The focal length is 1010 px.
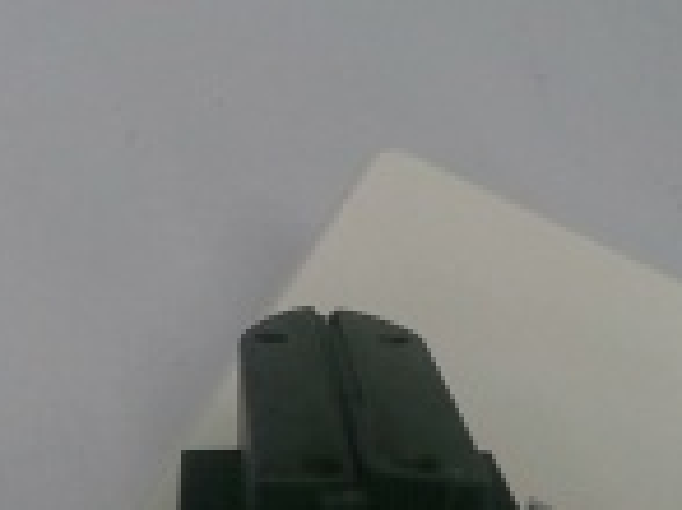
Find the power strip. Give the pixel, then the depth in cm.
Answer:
(647, 405), 13.3 cm

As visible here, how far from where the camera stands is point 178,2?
0.644 ft

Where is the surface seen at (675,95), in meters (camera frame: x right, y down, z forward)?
(0.063, -0.030, 0.207)

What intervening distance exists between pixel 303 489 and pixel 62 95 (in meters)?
0.121

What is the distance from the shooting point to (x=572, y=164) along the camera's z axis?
0.190 m

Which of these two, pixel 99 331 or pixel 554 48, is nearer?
pixel 99 331

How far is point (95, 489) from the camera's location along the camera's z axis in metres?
0.136

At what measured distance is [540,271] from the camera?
0.144 m

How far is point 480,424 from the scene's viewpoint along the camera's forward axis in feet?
0.417

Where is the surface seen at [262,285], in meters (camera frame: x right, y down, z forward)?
(-0.013, 0.005, 0.162)

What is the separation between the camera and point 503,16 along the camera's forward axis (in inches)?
8.33

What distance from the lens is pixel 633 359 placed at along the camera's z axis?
0.138m

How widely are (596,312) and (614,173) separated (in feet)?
0.186

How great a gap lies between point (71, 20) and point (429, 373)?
124 millimetres

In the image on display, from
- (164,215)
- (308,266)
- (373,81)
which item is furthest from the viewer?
(373,81)

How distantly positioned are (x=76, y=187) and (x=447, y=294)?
6.6 centimetres

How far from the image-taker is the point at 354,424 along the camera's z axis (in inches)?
3.33

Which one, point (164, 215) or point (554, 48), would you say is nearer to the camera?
point (164, 215)
